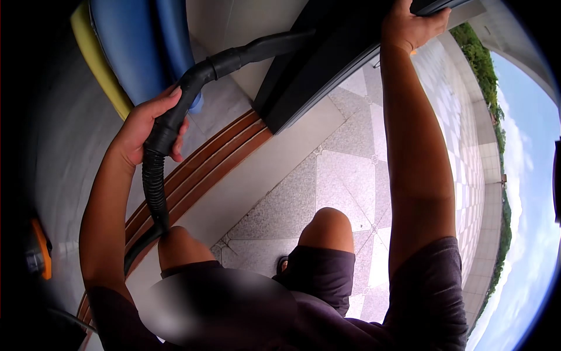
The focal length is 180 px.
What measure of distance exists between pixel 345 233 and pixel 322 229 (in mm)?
68

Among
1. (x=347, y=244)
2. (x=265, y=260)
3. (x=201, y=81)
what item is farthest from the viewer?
(x=265, y=260)

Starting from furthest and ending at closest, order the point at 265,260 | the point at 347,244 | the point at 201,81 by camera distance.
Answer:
the point at 265,260
the point at 347,244
the point at 201,81

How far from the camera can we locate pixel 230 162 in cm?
68.3

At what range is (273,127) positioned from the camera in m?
0.723

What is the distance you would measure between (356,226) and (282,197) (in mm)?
456

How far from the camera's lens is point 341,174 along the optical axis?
90.8cm

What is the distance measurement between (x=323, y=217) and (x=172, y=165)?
0.577 metres

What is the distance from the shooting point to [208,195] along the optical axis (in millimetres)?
651

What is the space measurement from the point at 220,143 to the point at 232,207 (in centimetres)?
26.0

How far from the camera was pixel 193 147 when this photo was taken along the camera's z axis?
0.628m

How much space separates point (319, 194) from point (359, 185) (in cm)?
26.1

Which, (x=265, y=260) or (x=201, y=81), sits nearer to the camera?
(x=201, y=81)

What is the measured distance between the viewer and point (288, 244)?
2.529ft

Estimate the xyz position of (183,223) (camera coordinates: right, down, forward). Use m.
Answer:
(-0.420, 0.156, 0.595)

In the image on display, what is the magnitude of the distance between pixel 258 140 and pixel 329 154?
0.362 m

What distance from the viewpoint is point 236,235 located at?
689 millimetres

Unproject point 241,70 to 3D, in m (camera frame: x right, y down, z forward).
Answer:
(-0.222, -0.494, 0.657)

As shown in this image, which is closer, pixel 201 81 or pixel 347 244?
pixel 201 81

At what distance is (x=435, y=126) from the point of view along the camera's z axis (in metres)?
0.169

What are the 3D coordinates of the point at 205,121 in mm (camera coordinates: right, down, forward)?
(-353, -251, 645)

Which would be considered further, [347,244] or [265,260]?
[265,260]

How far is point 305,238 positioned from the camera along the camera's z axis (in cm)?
50.5
